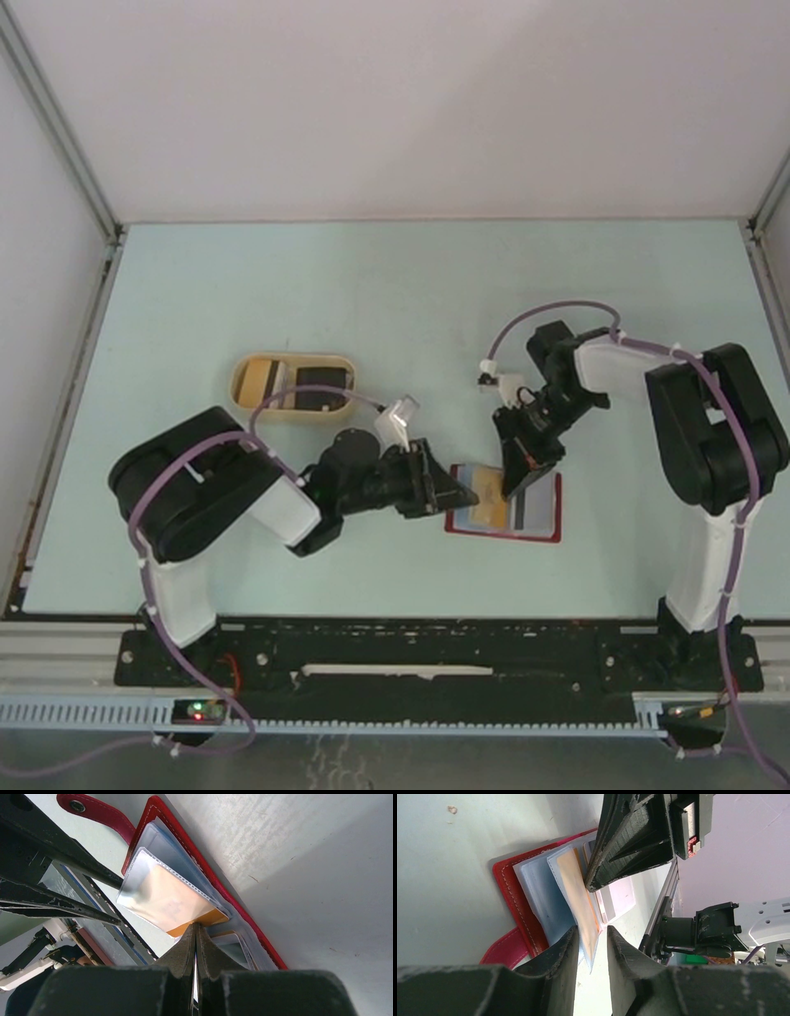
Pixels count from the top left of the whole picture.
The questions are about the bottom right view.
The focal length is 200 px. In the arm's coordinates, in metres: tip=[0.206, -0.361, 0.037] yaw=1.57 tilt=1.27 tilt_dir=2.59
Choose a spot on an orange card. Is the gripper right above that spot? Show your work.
Orange card: at (575, 886)
Where the gripper would land: (559, 928)
Offset right in the image ~ 0.002 m
Offset up in the image ~ 0.034 m
Image right, in the arm's axes = (cos(yaw), sin(yaw)) = (cos(1.57), sin(1.57)) = (0.001, 1.000)
Image up, in the arm's axes = (-sin(yaw), cos(yaw)) = (-1.000, 0.001)
Move = offset right * image right + offset up * image up = 0.002 * (0.001, 1.000) + 0.034 * (-1.000, 0.001) = (-0.034, 0.002) m
Goal = tip + move = (0.206, -0.361) + (-0.034, 0.002) = (0.172, -0.359) m
Length of the move = sqrt((-0.034)**2 + 0.002**2) = 0.034 m
Lined up (within 0.02 m)? 0.034 >= 0.02, so no
